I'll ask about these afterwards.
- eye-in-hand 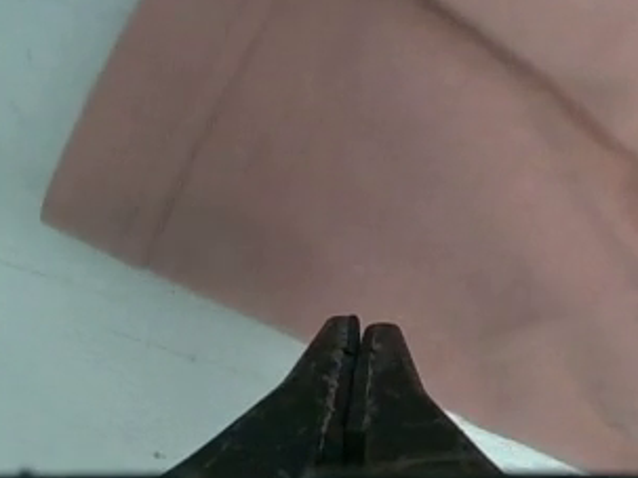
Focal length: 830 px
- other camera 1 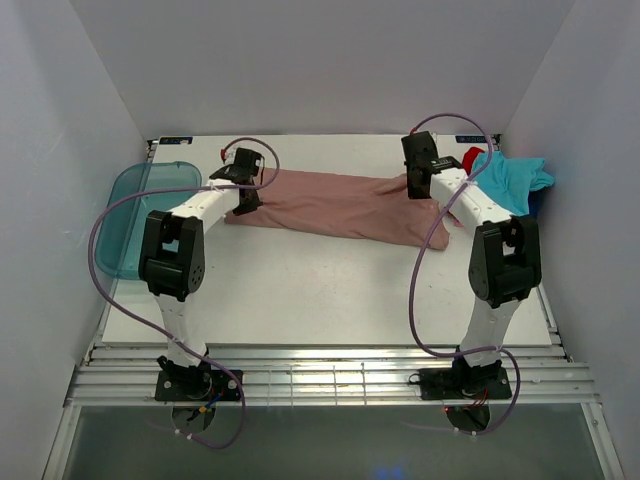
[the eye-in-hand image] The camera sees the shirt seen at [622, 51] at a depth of 14.2 cm.
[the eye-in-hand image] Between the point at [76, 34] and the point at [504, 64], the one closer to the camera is the point at [504, 64].
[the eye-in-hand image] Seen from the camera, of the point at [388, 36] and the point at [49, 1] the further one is the point at [49, 1].
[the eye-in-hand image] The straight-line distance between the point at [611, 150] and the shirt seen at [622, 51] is 1.8 cm.
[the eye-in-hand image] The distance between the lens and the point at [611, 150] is 14.9 cm.
